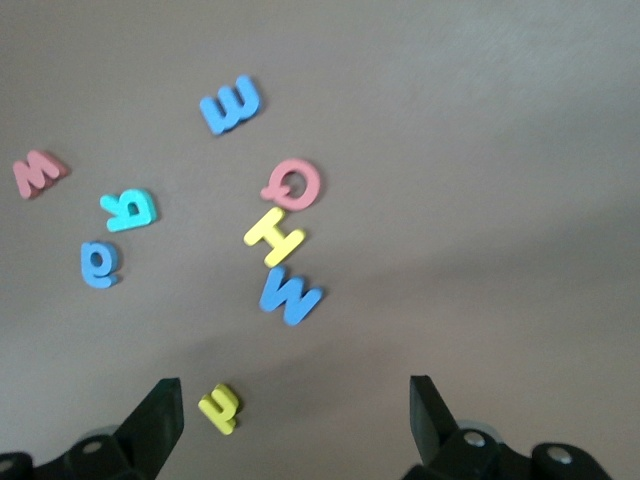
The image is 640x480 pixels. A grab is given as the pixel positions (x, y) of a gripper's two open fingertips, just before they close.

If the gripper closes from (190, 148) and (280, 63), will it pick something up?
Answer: Yes

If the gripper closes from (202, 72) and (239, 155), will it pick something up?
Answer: Yes

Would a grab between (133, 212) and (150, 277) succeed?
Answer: No

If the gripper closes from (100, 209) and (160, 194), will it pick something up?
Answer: Yes

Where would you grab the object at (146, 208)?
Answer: [[123, 175], [140, 241]]

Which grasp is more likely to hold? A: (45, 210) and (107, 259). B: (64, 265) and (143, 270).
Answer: B

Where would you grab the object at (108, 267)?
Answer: [[74, 261], [132, 265]]

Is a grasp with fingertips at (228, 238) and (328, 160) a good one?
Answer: Yes

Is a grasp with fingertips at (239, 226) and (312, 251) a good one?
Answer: Yes

